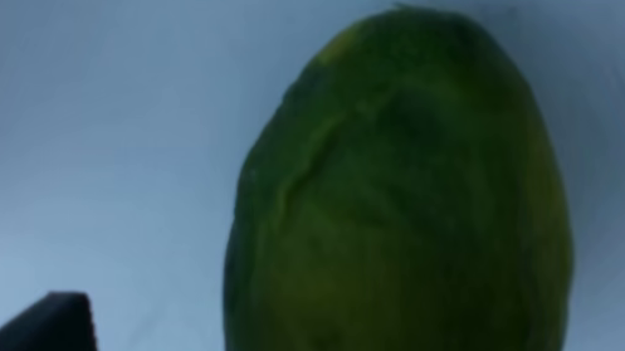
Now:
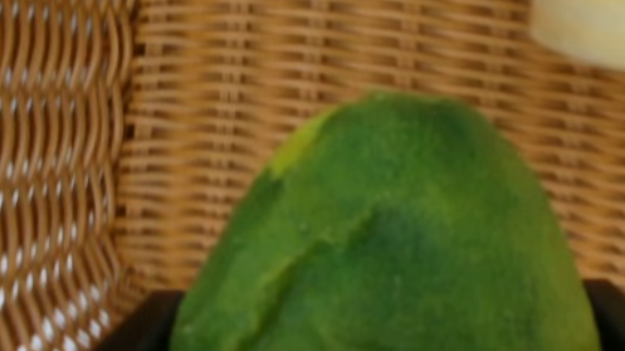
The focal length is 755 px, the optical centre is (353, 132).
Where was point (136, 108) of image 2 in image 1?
out of view
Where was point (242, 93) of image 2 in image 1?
out of view
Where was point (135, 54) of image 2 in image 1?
out of view
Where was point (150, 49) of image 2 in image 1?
out of view
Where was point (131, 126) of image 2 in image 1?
out of view
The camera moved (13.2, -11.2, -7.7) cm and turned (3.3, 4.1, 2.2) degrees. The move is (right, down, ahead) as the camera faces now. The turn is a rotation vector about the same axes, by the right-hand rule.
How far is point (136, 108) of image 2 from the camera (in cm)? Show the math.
Match in image 1: out of view, so can't triangulate
Depth by eye ≈ 22.7 cm
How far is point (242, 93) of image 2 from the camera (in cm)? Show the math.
Match in image 1: out of view, so can't triangulate
Depth by eye ≈ 22.6 cm
